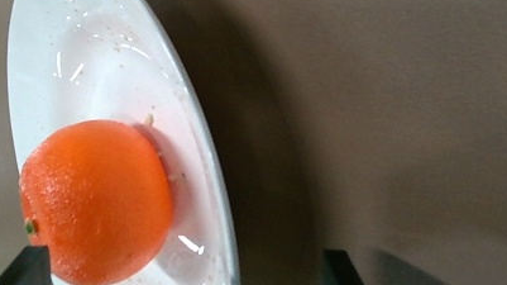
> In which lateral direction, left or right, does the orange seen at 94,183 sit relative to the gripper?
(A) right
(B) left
(B) left
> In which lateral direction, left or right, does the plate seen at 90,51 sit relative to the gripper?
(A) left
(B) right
(A) left
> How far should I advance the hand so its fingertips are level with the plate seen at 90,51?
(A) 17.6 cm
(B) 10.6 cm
(B) 10.6 cm
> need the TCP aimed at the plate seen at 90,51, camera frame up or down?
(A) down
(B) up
(B) up
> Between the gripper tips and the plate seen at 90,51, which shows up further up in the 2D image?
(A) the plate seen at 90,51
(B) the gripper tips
(A) the plate seen at 90,51
